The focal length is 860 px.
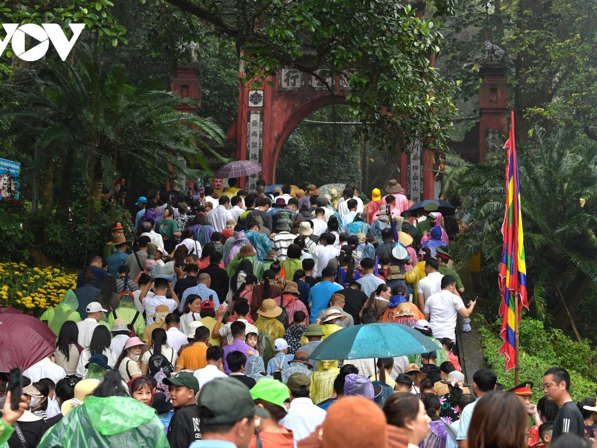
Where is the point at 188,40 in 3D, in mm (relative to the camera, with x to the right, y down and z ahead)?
(-1837, -3069, 14422)

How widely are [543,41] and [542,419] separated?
14648 mm

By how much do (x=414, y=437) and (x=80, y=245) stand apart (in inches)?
491

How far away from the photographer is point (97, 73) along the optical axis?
14.4m

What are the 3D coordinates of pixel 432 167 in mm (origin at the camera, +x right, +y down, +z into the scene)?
(3491, -1483, 22564)

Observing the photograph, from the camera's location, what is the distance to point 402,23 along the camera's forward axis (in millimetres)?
12114

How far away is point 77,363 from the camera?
933cm

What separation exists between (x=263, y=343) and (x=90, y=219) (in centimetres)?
681

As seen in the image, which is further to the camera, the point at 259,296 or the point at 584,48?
the point at 584,48

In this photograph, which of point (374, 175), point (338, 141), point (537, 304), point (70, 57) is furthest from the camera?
point (374, 175)

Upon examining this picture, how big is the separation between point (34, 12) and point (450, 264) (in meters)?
7.88

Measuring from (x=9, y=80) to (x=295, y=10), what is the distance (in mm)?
8619

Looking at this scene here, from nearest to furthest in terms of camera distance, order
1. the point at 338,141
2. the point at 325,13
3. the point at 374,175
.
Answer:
the point at 325,13 → the point at 338,141 → the point at 374,175

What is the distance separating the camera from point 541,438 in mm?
6537

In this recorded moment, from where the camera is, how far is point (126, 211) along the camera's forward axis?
1728 centimetres

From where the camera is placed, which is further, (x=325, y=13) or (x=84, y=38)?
(x=84, y=38)

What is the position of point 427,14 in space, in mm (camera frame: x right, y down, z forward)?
(4098, -6626, 27401)

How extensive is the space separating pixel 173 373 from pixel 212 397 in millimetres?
4614

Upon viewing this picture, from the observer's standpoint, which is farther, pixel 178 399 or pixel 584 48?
pixel 584 48

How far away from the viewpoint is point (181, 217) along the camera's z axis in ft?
52.3

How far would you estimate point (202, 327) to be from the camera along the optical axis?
9.17 metres

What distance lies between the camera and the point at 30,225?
52.8 ft

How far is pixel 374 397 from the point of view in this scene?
742 cm
